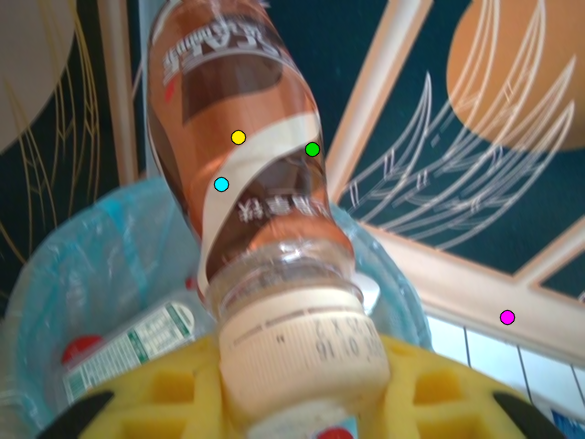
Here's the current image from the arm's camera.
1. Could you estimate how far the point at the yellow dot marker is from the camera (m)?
Approximately 0.095 meters.
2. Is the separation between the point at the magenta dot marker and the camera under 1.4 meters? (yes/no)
yes
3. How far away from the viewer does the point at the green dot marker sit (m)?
It's 0.105 meters away.
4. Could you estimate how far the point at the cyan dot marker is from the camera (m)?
The point at the cyan dot marker sits about 0.092 meters away.
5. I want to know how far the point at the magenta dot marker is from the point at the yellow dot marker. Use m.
The distance is about 0.704 meters.
